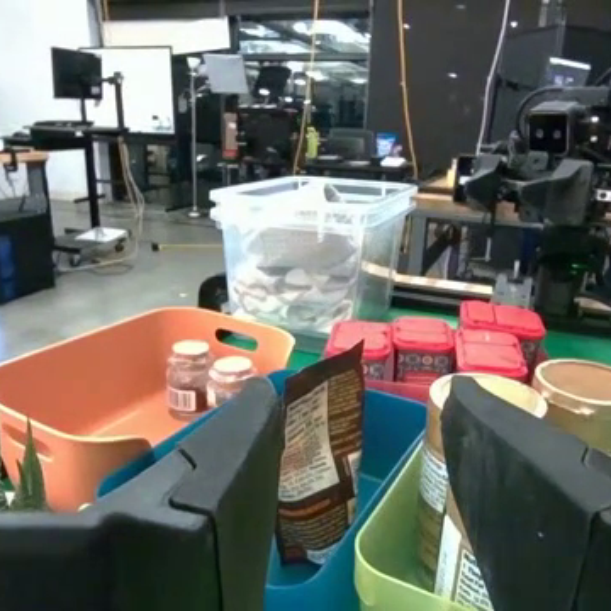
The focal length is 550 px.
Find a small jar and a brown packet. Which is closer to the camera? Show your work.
Small jar: pixel (233, 370), depth ~ 43.9 cm
Brown packet: pixel (325, 389), depth ~ 26.0 cm
Depths: 26.0 < 43.9
Closer: brown packet
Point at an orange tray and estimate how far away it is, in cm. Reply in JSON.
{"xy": [84, 384], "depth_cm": 44.8}
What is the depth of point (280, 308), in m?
0.62
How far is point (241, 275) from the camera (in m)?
0.63
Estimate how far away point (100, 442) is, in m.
0.29
